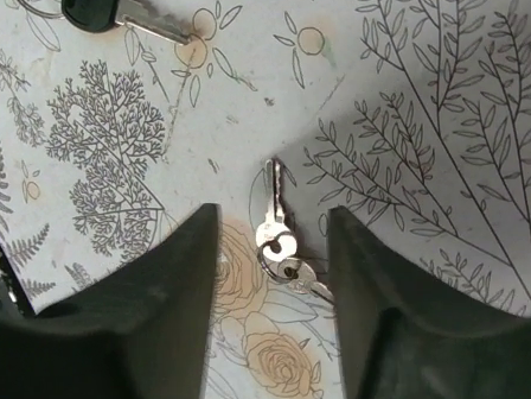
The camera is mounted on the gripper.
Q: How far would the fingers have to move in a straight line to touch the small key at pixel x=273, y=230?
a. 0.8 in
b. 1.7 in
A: a
